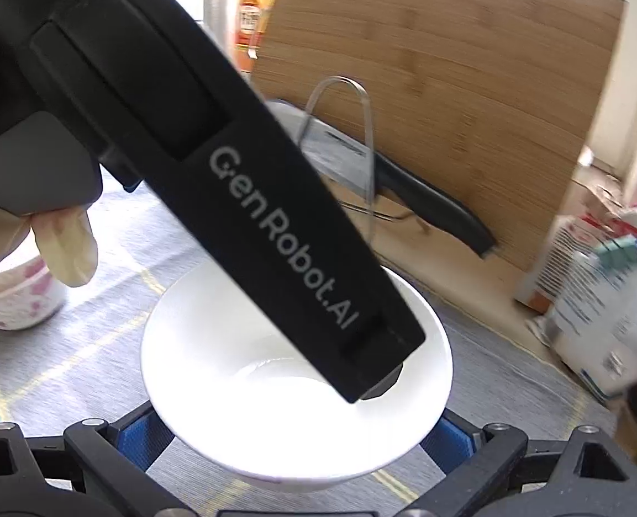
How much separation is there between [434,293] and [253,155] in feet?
0.986

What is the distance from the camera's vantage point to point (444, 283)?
351mm

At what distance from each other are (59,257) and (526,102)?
31.9 centimetres

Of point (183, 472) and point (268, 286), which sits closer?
point (268, 286)

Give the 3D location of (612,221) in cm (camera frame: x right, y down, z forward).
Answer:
(24.8, -3.9, 28.2)

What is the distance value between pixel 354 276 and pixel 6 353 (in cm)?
30.8

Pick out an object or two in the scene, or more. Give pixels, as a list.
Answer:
- white bowl (295, 368)

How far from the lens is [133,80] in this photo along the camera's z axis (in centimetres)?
4.8

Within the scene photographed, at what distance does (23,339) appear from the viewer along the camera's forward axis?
25.6 cm

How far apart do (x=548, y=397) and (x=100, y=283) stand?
366 mm

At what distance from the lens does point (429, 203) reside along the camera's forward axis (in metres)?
0.316

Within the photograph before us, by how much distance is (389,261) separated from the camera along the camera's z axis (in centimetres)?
36.6

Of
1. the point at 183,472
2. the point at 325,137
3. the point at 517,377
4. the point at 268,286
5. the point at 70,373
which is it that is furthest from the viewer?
the point at 325,137

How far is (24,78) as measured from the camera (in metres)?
0.069

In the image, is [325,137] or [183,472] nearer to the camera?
[183,472]

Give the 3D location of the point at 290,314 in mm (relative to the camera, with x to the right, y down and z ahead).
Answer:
(-4, 9, 63)

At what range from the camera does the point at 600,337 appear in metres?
0.247

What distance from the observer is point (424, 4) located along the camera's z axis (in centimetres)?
31.0
